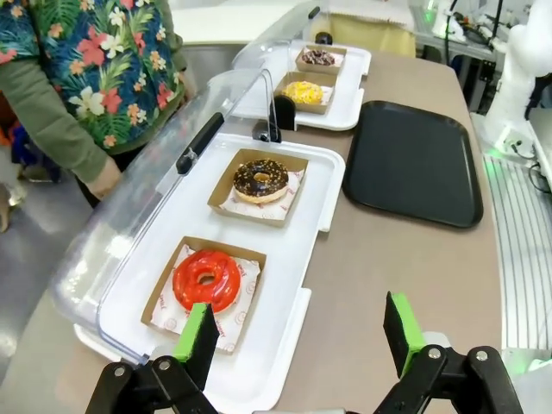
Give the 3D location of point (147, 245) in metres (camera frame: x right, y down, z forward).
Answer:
(-0.208, 0.054, 0.475)

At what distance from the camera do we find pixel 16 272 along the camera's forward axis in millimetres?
1411

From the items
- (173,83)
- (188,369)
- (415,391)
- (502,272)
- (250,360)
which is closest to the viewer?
(415,391)

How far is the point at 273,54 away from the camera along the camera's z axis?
54.3cm

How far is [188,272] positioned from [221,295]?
0.06 meters

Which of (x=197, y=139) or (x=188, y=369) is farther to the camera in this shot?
(x=197, y=139)

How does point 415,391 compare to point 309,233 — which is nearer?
point 415,391

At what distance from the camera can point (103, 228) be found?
28.6cm

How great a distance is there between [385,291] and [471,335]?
0.477ft

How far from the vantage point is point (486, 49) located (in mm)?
1393

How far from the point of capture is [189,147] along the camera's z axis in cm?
30.3

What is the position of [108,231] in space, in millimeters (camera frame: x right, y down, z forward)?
(-166, 20, 280)

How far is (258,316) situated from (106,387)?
0.32 m

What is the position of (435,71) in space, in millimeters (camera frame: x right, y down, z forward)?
(512, -451, 845)

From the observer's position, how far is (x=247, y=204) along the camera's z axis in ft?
1.65

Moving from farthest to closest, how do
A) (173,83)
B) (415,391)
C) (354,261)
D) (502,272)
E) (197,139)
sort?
1. (173,83)
2. (502,272)
3. (354,261)
4. (197,139)
5. (415,391)

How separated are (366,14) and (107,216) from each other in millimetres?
1528

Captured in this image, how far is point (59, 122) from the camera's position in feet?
1.57

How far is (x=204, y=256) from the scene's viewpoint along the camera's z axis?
41.3 centimetres

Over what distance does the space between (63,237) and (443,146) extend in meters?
1.93

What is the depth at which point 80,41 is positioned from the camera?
0.46 m

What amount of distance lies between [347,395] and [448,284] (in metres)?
0.22

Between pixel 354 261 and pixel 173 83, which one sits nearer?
pixel 354 261
